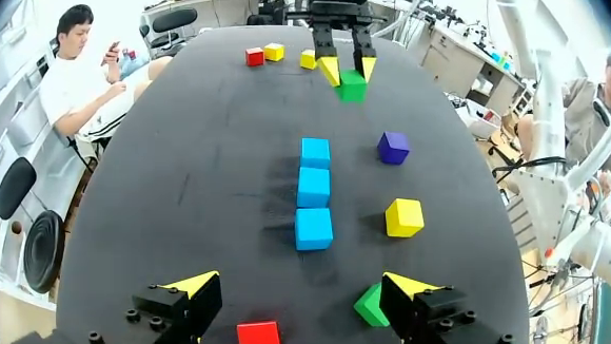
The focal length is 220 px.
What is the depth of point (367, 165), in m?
0.274
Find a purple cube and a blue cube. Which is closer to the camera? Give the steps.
Purple cube: at (393, 145), depth ≈ 25.6 cm
Blue cube: at (312, 224), depth ≈ 19.4 cm
Compare the depths: 19.4 < 25.6
Answer: blue cube
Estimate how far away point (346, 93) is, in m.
0.239
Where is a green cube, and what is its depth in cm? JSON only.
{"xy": [351, 90], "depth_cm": 23.6}
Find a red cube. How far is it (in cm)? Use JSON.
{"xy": [258, 338], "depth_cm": 13.9}
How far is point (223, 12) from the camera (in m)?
1.833
